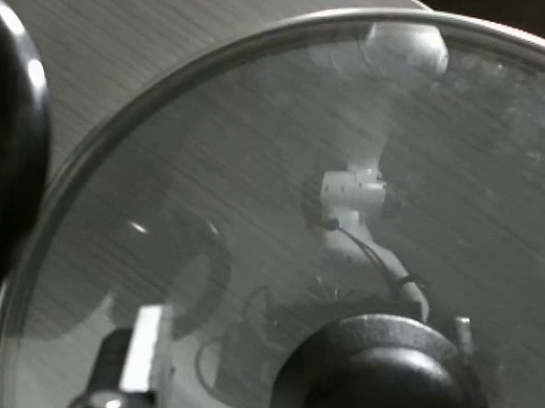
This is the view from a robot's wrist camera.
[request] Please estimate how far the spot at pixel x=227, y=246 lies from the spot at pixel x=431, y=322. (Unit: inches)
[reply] 2.8 inches
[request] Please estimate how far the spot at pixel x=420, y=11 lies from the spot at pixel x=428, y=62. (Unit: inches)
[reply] 0.6 inches
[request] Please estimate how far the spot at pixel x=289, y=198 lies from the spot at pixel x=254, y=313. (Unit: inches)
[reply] 1.6 inches
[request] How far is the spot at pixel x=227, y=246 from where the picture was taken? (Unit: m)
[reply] 0.232 metres
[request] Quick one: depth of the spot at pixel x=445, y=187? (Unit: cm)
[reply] 23.2 centimetres
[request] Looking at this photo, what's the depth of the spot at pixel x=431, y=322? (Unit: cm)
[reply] 22.7 centimetres
